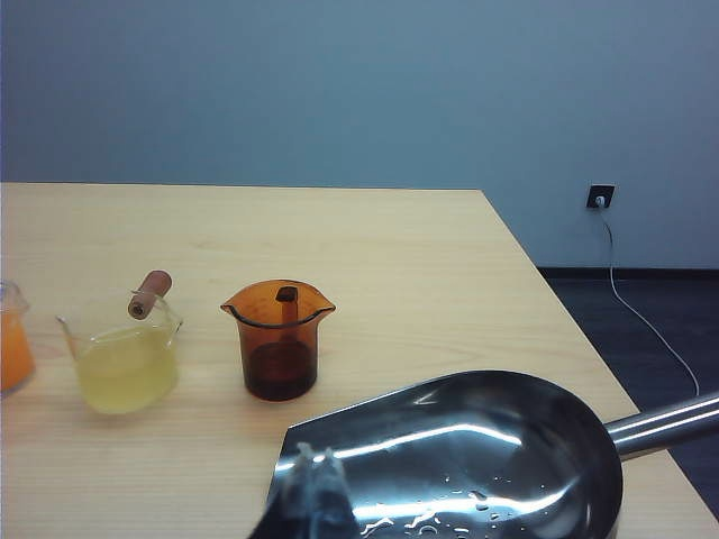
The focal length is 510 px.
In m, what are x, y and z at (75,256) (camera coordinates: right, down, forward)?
(-0.286, -0.011, 0.506)

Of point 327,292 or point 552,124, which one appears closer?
point 327,292

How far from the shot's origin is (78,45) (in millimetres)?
1564

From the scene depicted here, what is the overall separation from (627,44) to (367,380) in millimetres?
1883

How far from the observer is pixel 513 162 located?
193.1 cm

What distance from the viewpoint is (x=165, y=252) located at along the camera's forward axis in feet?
1.72

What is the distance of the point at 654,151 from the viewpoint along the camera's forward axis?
1.97 meters

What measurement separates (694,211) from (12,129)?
255.4cm

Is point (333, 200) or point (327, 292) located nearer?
point (327, 292)

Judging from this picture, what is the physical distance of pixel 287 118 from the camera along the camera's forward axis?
1749 mm

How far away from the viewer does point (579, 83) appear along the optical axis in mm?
1821

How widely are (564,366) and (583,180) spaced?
1.81 metres

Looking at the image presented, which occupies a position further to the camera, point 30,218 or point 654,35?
point 654,35

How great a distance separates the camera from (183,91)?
166.7 cm

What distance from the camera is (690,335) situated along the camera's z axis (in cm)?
185.3

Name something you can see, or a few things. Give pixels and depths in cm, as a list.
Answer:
- steel scoop (473, 449): 26.9 cm

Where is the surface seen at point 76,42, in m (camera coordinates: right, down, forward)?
(-0.879, -0.687, 1.558)

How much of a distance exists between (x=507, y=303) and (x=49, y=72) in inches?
67.42
